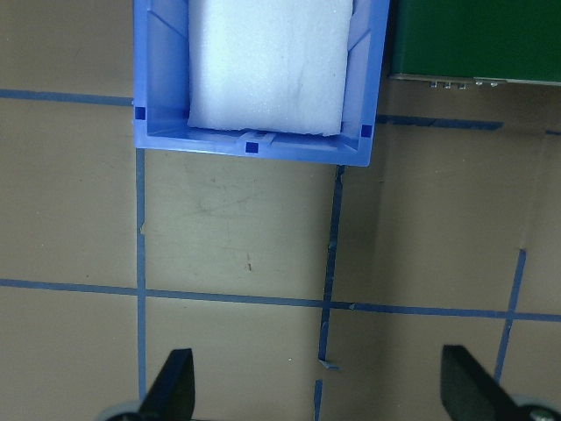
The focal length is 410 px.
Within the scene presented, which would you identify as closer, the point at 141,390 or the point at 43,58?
the point at 43,58

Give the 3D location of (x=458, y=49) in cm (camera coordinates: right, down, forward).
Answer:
(16.7, -15.3, 38.8)

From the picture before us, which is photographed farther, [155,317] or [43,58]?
[155,317]

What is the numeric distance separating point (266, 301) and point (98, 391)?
26.5cm

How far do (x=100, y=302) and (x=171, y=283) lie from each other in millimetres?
96

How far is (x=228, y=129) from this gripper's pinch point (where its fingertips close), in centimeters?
32.7

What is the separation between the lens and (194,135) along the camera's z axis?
37.2 cm

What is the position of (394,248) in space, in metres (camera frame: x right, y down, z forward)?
(0.135, 0.048, 0.500)

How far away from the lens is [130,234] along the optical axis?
0.496 meters

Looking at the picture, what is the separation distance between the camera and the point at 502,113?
462mm

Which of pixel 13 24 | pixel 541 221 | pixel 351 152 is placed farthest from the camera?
pixel 541 221

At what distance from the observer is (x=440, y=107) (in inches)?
18.12

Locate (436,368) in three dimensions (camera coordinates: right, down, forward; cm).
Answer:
(20.3, 21.2, 53.9)

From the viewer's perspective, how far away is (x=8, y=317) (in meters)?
0.523

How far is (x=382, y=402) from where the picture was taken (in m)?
0.552

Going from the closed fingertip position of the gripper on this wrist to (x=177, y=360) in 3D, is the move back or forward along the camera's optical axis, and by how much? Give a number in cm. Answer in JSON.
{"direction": "back", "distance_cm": 2.6}

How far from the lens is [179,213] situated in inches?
19.28

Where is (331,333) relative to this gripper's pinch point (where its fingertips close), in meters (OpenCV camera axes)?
(0.050, 0.103, 0.367)

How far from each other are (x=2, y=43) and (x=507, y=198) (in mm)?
606

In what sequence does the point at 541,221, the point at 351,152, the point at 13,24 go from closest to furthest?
the point at 351,152 → the point at 13,24 → the point at 541,221

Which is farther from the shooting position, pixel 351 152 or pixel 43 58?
pixel 43 58

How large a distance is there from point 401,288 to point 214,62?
34.8cm

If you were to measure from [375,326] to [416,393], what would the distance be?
0.386 ft

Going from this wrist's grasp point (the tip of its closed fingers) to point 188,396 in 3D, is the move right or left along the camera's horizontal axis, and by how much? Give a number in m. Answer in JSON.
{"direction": "left", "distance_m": 0.045}

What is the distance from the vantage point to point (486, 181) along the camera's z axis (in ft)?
1.577

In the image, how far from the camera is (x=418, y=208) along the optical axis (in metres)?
0.488

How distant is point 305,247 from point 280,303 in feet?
0.267
